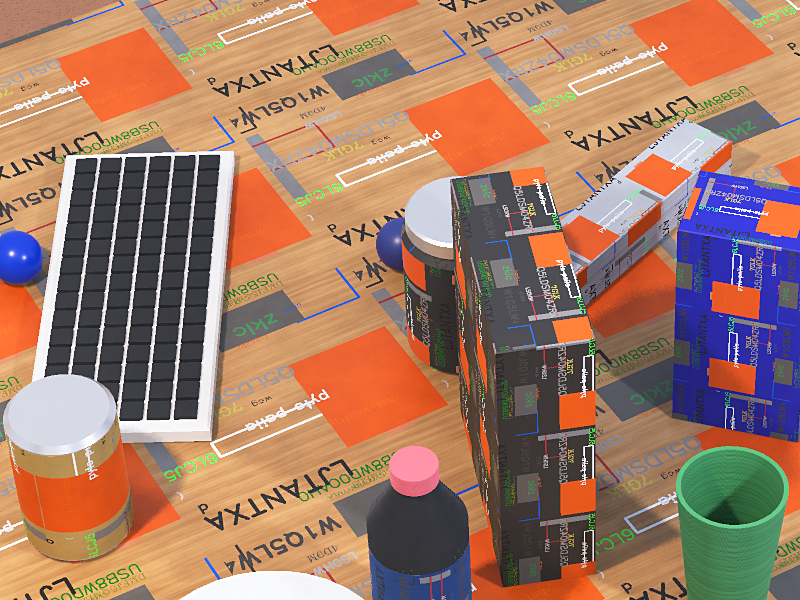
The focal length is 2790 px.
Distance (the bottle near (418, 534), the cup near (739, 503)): 0.22 meters
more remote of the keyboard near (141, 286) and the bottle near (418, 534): the keyboard
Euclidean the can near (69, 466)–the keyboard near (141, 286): 0.27 meters
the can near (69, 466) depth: 1.80 meters
